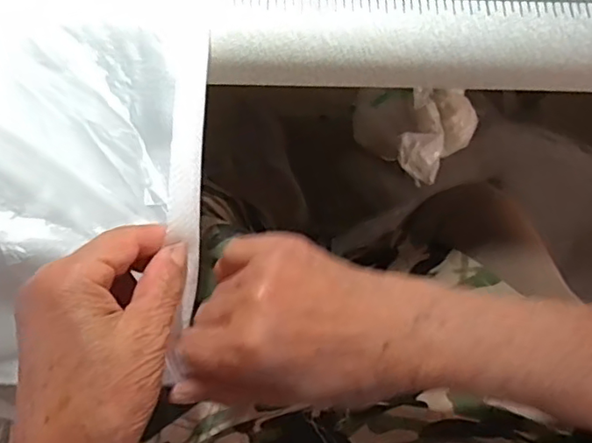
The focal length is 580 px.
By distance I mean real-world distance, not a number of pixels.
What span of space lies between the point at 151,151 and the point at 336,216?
0.62 m

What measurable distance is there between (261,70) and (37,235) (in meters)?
0.16

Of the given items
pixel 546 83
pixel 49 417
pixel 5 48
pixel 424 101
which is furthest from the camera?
pixel 424 101

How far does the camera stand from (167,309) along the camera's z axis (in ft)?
0.86

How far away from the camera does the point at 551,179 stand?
84.9cm

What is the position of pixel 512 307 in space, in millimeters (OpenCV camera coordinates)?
(106, 42, 291)

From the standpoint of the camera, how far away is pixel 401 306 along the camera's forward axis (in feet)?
0.93

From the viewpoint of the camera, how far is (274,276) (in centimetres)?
27.4

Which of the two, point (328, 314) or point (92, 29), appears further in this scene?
point (92, 29)

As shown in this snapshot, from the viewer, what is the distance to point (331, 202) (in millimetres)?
930

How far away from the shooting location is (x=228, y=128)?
0.80 metres

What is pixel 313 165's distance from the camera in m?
0.93

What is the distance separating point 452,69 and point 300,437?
23.8cm

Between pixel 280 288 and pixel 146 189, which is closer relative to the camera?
pixel 280 288

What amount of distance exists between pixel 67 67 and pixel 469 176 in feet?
2.28

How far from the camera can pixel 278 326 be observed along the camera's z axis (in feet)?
0.86

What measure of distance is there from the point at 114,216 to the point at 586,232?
737 mm

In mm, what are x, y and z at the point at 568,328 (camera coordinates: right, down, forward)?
(131, 51, 287)

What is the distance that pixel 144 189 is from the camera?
31.1 centimetres

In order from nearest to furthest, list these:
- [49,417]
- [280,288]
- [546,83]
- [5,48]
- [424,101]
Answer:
[49,417], [280,288], [5,48], [546,83], [424,101]

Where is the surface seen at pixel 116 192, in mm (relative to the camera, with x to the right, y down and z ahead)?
(-97, -16, 307)

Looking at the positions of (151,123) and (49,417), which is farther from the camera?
(151,123)

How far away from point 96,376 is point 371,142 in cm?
42.3
